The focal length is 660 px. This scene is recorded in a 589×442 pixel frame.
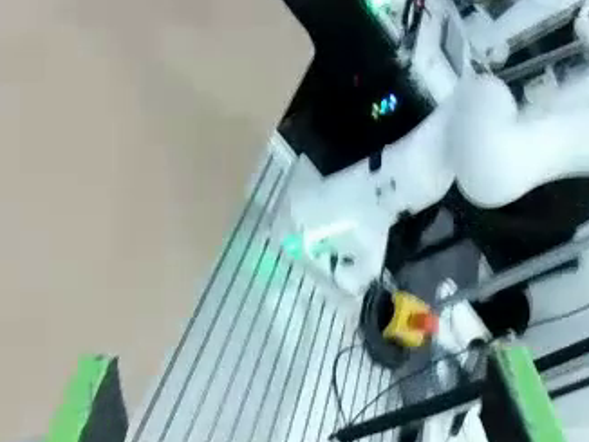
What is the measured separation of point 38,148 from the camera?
53.4 cm

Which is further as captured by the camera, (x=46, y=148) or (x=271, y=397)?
(x=271, y=397)

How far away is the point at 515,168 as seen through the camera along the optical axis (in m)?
0.866

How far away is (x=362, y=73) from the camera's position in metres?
2.018

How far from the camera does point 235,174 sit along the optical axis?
764mm

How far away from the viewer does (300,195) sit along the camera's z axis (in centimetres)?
110.3

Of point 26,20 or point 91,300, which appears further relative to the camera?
point 26,20

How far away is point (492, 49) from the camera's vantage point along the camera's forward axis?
280.9 centimetres

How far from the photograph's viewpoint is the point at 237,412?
817 millimetres

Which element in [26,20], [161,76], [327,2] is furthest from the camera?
[327,2]

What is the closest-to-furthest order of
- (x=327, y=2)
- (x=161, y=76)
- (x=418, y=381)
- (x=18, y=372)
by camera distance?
(x=18, y=372) < (x=161, y=76) < (x=418, y=381) < (x=327, y=2)

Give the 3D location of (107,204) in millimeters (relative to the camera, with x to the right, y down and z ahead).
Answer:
(-169, -14, 577)

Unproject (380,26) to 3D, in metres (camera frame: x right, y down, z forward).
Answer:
(0.253, -0.575, 1.866)

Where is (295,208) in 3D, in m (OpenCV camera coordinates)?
(0.001, -0.021, 1.094)

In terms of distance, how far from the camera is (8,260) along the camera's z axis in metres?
0.467

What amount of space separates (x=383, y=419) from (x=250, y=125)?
419 millimetres

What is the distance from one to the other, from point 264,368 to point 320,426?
0.134 meters

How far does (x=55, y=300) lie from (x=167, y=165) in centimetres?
22.1

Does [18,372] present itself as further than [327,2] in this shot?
No

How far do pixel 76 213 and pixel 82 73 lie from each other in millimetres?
158

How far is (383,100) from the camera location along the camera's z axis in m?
2.088

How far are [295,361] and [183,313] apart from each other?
38.7 cm

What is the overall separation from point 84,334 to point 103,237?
9.8 centimetres
